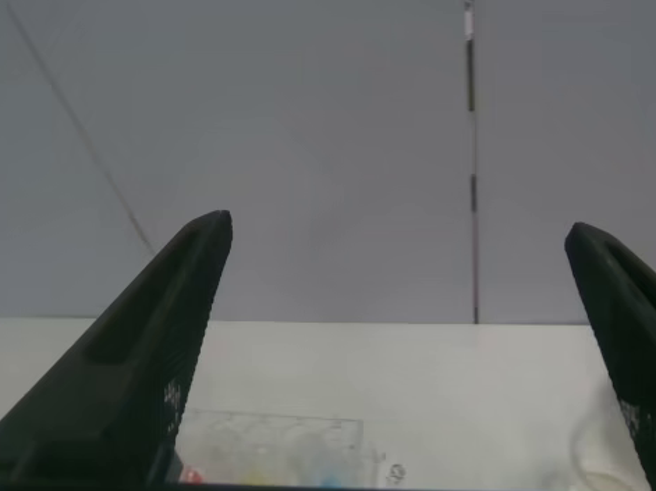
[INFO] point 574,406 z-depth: 17.3 in
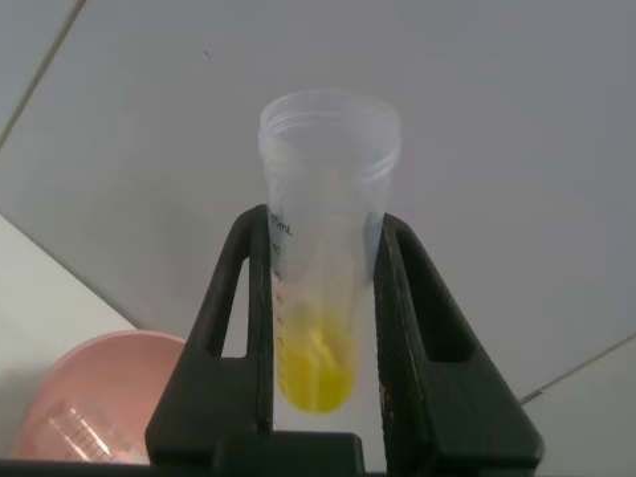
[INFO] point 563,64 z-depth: 9.5 in
